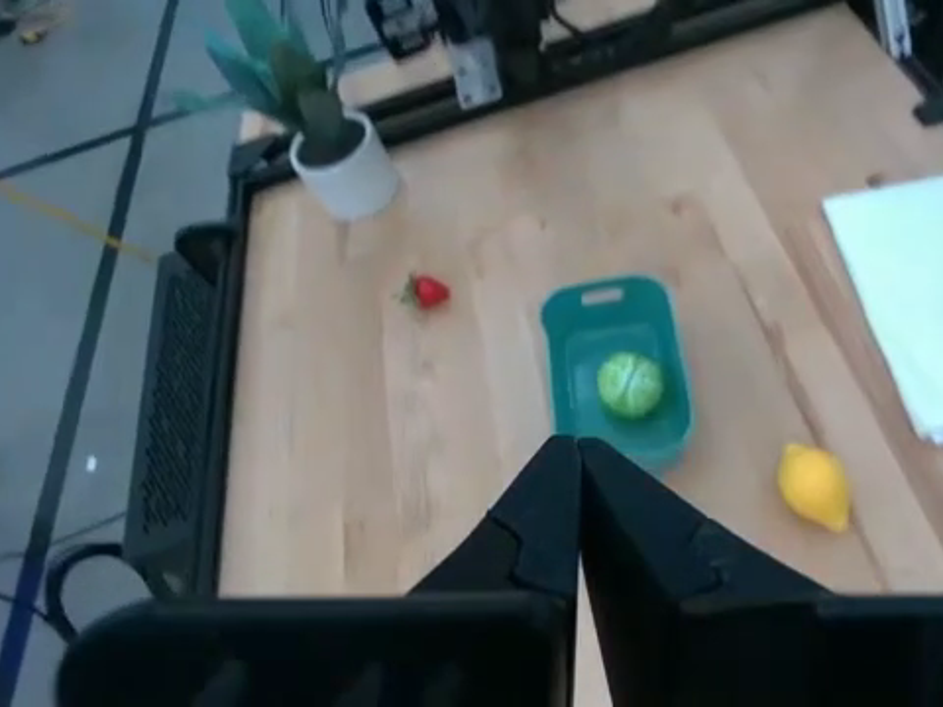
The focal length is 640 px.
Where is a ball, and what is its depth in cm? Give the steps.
Location: (631, 383)
Edges: (630, 352), (630, 421)
Apparent span = 421 − 352 = 69 px
Physical span ≈ 5.3 cm
Depth = focal length × physical span / apparent span = 640 × 5.3 / 69 = 49.2 cm
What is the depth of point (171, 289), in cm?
112.5
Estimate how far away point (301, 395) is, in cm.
60.5
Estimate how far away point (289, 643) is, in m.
0.035
